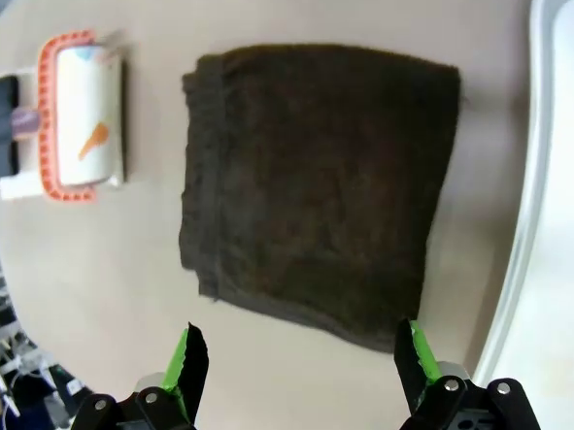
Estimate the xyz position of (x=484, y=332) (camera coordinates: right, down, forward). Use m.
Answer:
(0.116, 0.068, 0.178)

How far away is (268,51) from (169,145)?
4.18 inches

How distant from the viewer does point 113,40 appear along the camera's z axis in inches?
10.20

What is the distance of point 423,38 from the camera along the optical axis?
0.161m

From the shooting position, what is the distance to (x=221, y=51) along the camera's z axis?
21.6 centimetres

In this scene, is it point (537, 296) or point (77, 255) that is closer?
point (537, 296)

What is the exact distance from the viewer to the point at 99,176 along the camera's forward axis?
0.804ft

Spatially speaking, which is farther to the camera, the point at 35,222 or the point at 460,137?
the point at 35,222

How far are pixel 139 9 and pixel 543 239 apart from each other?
0.323 metres

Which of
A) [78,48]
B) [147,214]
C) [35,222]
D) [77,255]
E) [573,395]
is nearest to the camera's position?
[573,395]

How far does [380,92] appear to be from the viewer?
0.559 ft

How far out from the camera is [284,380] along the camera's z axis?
0.837 ft

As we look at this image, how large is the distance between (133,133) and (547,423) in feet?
1.247

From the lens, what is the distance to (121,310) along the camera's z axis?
334 millimetres

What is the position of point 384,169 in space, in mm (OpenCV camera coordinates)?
(50, -24, 178)

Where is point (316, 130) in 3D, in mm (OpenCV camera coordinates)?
(16, -46, 190)

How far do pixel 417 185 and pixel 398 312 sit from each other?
0.072 metres

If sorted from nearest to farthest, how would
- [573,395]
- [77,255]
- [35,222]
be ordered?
1. [573,395]
2. [77,255]
3. [35,222]

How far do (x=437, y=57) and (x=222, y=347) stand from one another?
25.8 centimetres

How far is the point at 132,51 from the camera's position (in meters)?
0.251

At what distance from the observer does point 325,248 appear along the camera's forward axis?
7.98 inches

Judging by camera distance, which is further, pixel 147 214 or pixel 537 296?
pixel 147 214

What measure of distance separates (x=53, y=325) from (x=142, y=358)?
23.3cm
